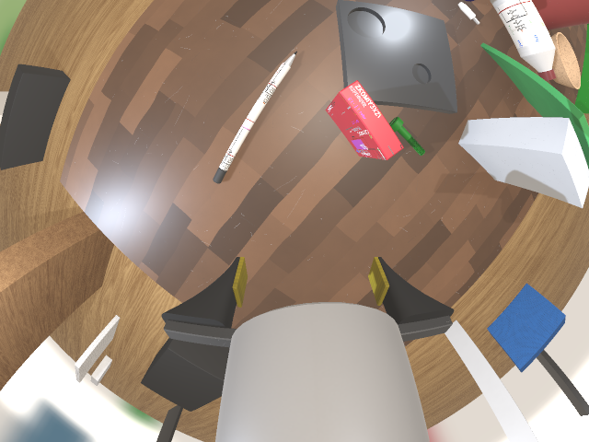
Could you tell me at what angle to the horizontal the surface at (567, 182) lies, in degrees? 90
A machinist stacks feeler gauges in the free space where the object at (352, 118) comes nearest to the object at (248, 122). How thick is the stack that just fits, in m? 0.05
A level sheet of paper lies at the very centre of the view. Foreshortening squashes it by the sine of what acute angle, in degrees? 72
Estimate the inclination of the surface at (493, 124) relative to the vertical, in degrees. 0
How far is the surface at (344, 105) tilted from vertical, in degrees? 1
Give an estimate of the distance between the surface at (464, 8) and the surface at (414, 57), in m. 0.14
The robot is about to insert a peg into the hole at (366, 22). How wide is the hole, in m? 0.04
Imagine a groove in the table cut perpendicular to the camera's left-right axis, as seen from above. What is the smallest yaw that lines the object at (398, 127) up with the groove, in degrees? 53
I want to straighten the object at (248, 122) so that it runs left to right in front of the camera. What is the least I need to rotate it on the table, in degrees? 58
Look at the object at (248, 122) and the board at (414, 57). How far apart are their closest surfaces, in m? 0.04
